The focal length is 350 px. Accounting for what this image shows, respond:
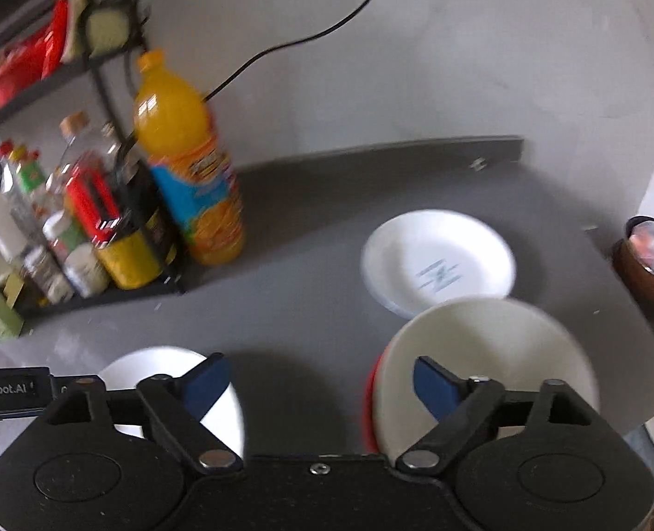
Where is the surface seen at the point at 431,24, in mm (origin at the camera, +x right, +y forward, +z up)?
(156, 400, 357)

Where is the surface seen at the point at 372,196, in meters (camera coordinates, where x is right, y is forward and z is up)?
(0.071, 0.518, 0.107)

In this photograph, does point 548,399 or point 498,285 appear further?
point 498,285

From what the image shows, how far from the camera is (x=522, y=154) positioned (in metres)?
0.57

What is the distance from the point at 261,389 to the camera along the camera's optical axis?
320mm

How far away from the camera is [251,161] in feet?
1.76

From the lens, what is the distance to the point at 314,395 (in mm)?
311

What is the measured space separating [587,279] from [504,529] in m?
0.45

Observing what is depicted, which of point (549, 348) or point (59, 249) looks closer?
point (549, 348)

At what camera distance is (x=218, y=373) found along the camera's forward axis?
0.383 ft

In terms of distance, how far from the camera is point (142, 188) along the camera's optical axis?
1.222 feet

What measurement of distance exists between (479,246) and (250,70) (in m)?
0.39

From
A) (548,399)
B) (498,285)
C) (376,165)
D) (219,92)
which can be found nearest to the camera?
(548,399)

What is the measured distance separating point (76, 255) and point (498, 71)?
2.339 feet

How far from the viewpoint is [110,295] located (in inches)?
16.32

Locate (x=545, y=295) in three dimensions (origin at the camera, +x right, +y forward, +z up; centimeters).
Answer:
(26.2, 35.1, -3.4)

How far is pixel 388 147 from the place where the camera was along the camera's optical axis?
0.53 meters

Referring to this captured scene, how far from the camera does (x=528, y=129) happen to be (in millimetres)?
531

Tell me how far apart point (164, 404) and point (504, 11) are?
2.033ft

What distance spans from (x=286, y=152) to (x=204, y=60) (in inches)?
7.94

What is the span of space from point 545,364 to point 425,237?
9.46 inches

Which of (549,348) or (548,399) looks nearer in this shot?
(548,399)

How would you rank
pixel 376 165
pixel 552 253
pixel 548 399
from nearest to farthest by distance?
1. pixel 548 399
2. pixel 552 253
3. pixel 376 165
